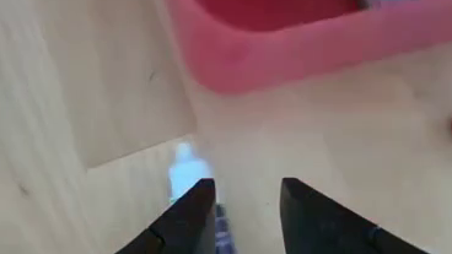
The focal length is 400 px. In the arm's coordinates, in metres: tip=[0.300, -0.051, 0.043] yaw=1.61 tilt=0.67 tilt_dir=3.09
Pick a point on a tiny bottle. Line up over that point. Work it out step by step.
Tiny bottle: pixel (189, 171)
Where the gripper would land: (225, 211)
Offset right in the image: about -0.014 m
Offset up in the image: about 0.016 m
Image right, in the arm's axes = (cos(yaw), sin(yaw)) = (cos(1.61), sin(1.61)) = (-0.039, 0.999)
Image up, in the arm's axes = (-sin(yaw), cos(yaw)) = (-0.999, -0.039)
Move = offset right * image right + offset up * image up = -0.014 * (-0.039, 0.999) + 0.016 * (-0.999, -0.039) = (-0.015, -0.015) m
Target = tip + move = (0.300, -0.051) + (-0.015, -0.015) = (0.285, -0.066) m
Distance to move = sqrt((-0.015)^2 + (-0.015)^2) = 0.021 m
Lined up before moving (within 0.02 m)? 0.021 >= 0.02, so no
